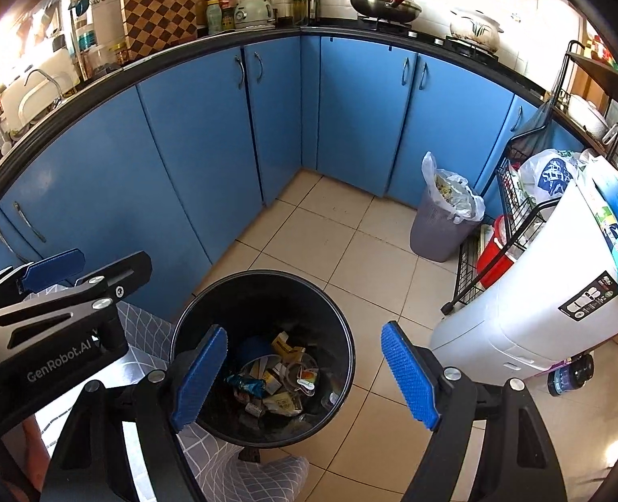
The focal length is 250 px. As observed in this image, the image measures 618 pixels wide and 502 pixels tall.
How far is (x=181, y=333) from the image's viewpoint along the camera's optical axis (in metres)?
0.262

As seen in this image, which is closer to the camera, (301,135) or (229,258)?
(229,258)

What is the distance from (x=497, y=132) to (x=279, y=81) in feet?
2.674

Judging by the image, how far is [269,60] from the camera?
62.9cm

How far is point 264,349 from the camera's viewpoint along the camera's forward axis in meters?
0.432

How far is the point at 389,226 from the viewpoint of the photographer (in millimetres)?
1072

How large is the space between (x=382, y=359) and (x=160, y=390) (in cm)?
79.4

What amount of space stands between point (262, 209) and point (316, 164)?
1.222 ft

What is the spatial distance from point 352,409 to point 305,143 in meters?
1.121

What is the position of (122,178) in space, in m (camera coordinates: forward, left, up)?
(0.412, 0.405, 0.163)

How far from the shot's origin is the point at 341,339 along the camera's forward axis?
0.942 feet

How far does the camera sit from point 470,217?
71.8 cm

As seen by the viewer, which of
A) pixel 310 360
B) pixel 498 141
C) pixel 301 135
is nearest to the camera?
pixel 310 360

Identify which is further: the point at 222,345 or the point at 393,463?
the point at 393,463

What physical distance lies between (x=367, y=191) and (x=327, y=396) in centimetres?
98.7

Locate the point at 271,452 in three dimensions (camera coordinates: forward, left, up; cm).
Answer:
(54.6, 10.9, -59.6)

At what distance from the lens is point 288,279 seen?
12.07 inches

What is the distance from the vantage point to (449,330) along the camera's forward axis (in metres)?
0.659

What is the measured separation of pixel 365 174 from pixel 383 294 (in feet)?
1.846

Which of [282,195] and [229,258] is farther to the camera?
[282,195]

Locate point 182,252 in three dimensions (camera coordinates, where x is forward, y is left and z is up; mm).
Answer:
(702, 394, 0)

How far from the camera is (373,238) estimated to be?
1027 millimetres

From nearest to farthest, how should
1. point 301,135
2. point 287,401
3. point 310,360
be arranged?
point 287,401
point 310,360
point 301,135
